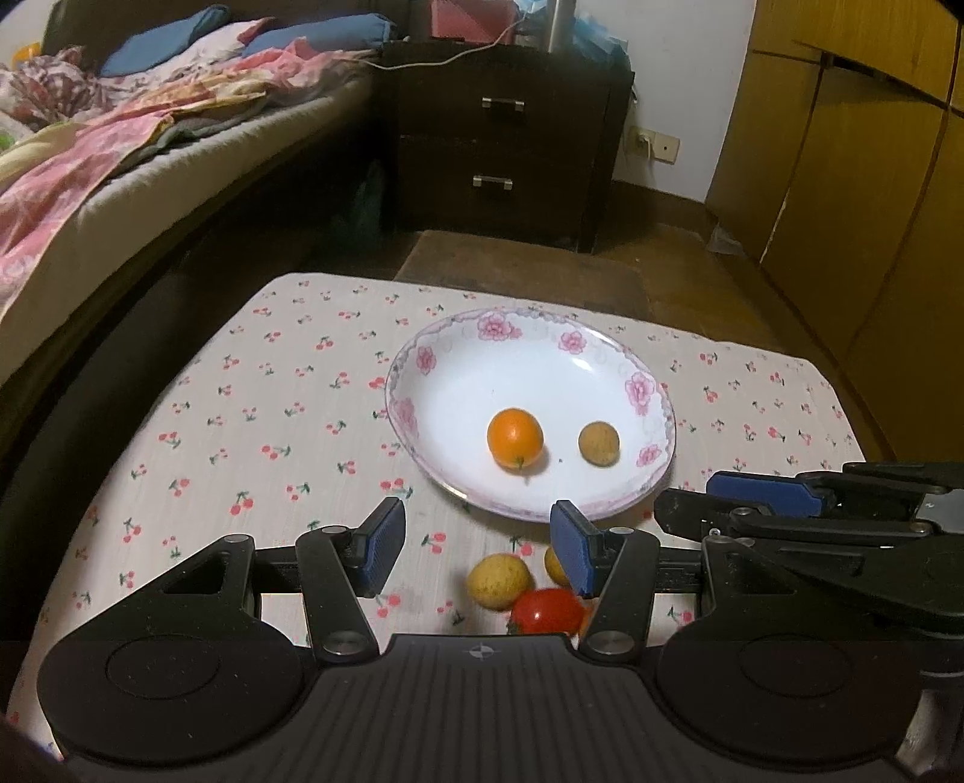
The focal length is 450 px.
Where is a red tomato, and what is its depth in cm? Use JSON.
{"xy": [553, 610], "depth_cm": 19.2}
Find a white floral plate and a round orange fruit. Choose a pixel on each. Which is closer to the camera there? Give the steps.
White floral plate: pixel (480, 362), depth ≈ 32.9 cm
Round orange fruit: pixel (513, 436), depth ≈ 25.3 cm
Compare the depths: 25.3 < 32.9
Answer: round orange fruit
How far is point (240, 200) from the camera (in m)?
0.420
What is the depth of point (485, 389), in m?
0.315
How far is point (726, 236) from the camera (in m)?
1.173
